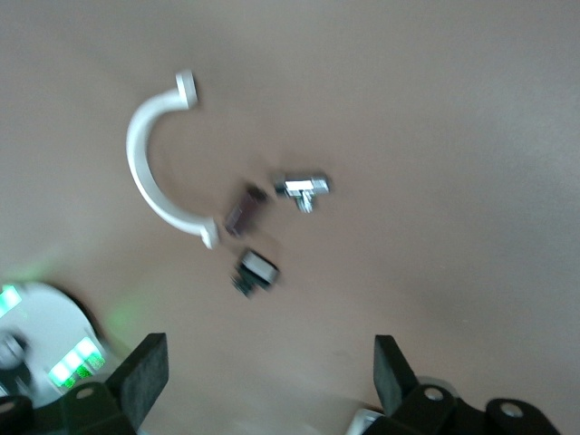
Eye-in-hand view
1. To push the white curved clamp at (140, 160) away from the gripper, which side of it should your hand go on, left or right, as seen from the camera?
Right
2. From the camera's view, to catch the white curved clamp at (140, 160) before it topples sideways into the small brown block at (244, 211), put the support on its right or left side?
Right
